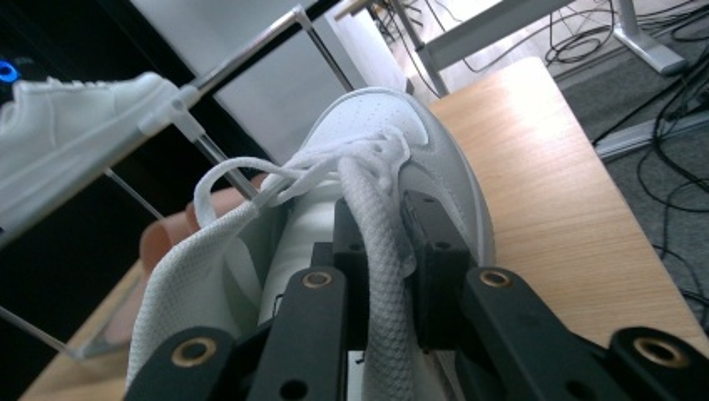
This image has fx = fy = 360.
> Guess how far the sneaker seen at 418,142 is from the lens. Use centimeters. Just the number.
16.1
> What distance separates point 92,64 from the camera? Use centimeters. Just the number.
141.2
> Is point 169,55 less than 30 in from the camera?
No
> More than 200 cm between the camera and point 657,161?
No
